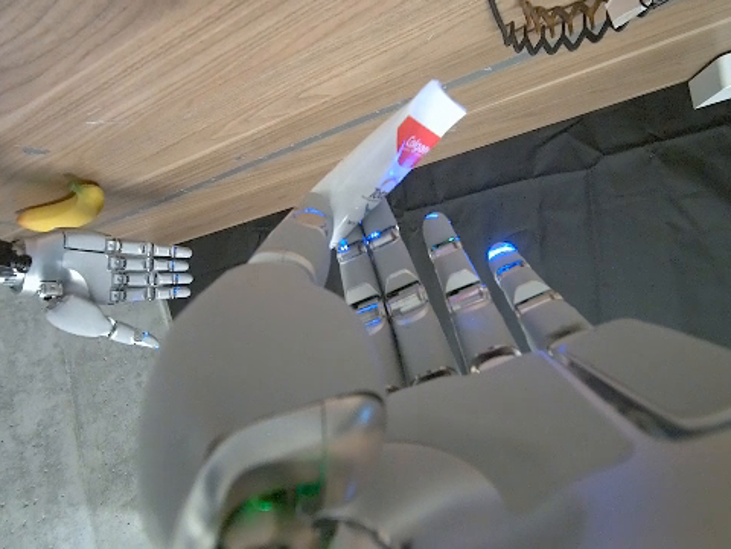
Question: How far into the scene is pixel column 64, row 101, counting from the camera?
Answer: Roughly 12.2 in.

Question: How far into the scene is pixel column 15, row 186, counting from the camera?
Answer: Roughly 17.1 in.

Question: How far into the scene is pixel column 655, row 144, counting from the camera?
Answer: Roughly 26.4 in.

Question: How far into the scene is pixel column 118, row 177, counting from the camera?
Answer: Roughly 18.6 in.

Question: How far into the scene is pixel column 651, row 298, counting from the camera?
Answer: Roughly 27.4 in.

